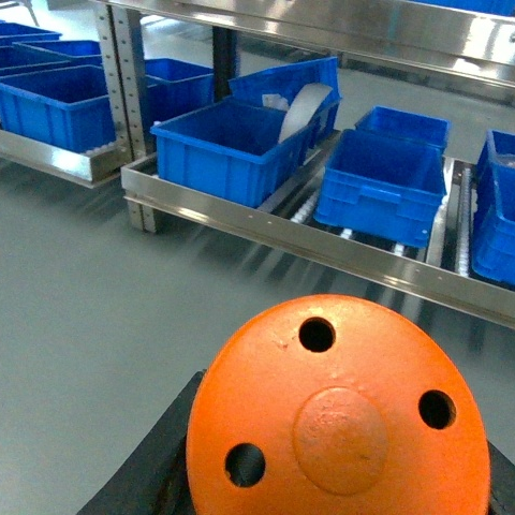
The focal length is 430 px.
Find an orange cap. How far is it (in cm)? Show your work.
Position in the image: (337, 416)
Edges: (194, 405), (475, 405)
Span in pixels = 475 - 194 = 281 px
True span: about 4.5 cm
Distance from the camera = focal length * true span / span in pixels = 430 * 4.5 / 281 = 6.9 cm
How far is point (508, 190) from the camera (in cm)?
136.5
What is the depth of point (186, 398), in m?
0.077
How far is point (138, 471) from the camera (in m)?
0.068
